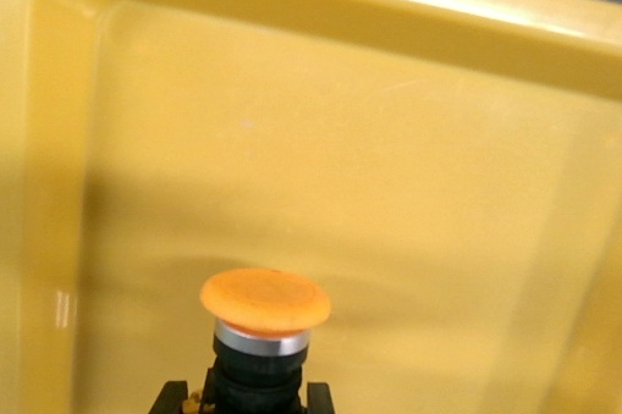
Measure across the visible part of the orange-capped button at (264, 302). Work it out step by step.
Actual size ~ 3.9 cm
Edge pixels: (202, 302), (330, 302)
Size in the image = 330 - 202 = 128 px
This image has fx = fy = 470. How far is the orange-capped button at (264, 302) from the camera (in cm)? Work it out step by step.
Distance from the camera = focal length * actual size / size in the image = 470 * 3.9 / 128 = 14.3 cm
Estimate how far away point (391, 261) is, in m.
0.197
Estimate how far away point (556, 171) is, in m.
0.189
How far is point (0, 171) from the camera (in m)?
0.153
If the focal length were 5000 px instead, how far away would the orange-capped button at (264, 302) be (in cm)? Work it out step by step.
Distance from the camera = focal length * actual size / size in the image = 5000 * 3.9 / 128 = 152.3 cm
